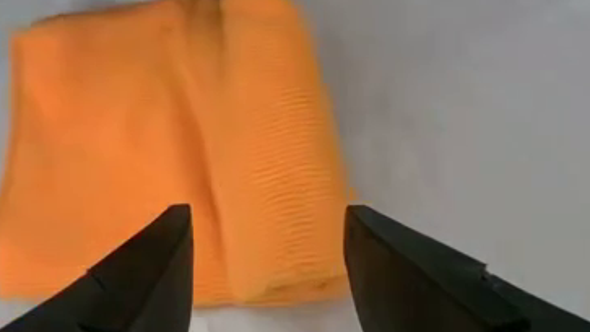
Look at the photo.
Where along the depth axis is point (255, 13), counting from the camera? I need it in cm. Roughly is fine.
19 cm

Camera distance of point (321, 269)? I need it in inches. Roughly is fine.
7 in

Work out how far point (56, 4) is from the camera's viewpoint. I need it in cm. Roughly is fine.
27 cm

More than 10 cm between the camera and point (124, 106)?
yes

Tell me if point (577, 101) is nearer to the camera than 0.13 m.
no

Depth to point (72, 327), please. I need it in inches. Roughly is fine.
2 in

